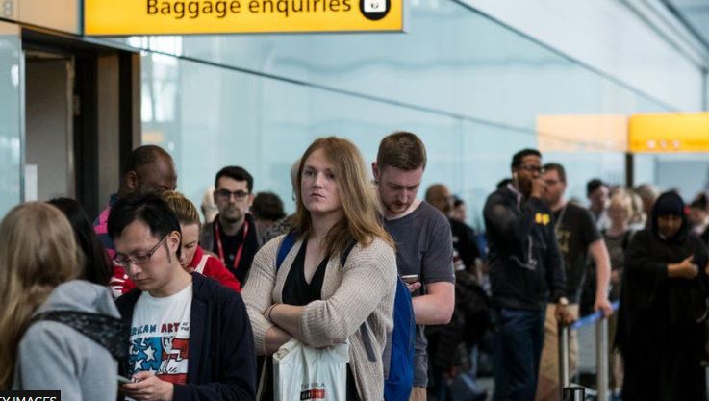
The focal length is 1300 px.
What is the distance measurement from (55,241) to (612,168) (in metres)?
23.2

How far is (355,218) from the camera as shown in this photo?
423 cm

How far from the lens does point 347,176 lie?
13.9ft

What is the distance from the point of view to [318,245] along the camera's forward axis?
4309 mm

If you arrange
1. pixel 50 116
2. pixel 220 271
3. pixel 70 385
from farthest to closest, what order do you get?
pixel 50 116 → pixel 220 271 → pixel 70 385

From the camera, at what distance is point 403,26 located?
6670 mm

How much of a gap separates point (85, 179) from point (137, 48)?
35.5 inches

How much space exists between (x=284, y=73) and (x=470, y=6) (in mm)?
4173

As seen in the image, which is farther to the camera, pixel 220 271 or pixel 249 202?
pixel 249 202

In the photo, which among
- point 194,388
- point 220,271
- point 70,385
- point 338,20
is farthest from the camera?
point 338,20

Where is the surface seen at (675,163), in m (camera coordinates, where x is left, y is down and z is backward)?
(-9.39, -1.07, -38.03)

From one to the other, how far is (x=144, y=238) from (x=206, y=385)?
1.50 ft

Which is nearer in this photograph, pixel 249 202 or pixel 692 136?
pixel 249 202

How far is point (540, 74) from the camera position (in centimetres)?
1733

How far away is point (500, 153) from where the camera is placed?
16.1 m

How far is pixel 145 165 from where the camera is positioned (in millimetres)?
5874

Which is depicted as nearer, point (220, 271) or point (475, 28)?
point (220, 271)

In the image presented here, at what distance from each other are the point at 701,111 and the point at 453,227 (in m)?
28.3

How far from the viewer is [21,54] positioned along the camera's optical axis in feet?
23.0

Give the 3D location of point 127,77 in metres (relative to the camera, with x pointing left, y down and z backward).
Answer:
(1.45, -0.79, -8.32)

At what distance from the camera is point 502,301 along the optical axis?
875 centimetres

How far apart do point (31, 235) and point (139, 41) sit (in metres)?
5.45

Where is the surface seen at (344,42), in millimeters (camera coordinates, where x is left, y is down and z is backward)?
(82, -1344, -11091)
